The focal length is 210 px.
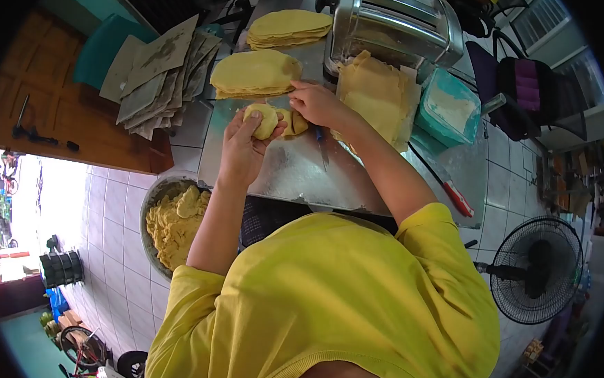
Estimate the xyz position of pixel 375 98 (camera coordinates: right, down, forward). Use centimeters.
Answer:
(14.0, -17.2, 36.2)

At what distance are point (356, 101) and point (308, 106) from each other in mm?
102

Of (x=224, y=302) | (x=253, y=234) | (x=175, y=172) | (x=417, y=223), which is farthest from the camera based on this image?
(x=175, y=172)

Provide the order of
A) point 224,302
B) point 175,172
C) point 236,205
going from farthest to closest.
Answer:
point 175,172, point 236,205, point 224,302

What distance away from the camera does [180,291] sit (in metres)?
0.242

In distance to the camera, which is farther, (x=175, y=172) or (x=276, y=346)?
(x=175, y=172)

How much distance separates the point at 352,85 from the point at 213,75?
30.4cm

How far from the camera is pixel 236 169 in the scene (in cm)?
28.5

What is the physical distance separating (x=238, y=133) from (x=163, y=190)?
578 millimetres

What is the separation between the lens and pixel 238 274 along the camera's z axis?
21.8cm

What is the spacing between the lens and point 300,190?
42.0 cm

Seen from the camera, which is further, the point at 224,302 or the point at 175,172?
the point at 175,172

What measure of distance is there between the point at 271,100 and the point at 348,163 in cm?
21.8

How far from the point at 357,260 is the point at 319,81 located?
1.307ft

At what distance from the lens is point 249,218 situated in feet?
1.706

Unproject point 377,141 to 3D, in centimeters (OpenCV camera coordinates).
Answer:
(11.8, -7.4, 31.3)

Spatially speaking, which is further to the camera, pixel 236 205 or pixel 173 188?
pixel 173 188

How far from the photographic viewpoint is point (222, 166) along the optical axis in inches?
11.22

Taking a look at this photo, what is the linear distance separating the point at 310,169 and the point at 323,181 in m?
0.035

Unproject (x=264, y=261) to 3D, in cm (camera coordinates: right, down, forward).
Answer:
(-4.3, 8.3, 22.9)

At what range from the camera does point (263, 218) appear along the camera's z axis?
0.514m

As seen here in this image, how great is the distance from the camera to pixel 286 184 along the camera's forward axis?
422mm

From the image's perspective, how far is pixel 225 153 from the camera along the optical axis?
28.1 centimetres
